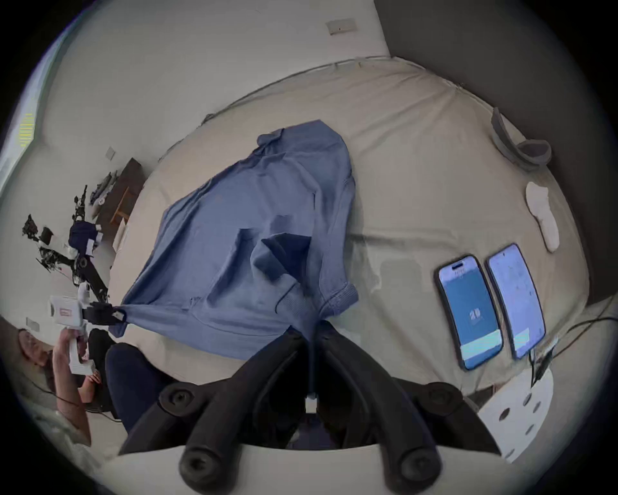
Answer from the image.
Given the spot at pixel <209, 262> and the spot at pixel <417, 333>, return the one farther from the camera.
spot at pixel <209, 262>
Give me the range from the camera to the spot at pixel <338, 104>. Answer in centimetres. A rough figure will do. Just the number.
45
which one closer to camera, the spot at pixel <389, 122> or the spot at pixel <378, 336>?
spot at pixel <378, 336>
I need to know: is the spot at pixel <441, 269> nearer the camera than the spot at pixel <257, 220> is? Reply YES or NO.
YES
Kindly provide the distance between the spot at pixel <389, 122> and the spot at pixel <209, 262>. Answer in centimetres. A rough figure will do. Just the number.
51
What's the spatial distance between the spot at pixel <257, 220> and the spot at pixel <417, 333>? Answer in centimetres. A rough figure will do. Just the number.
31
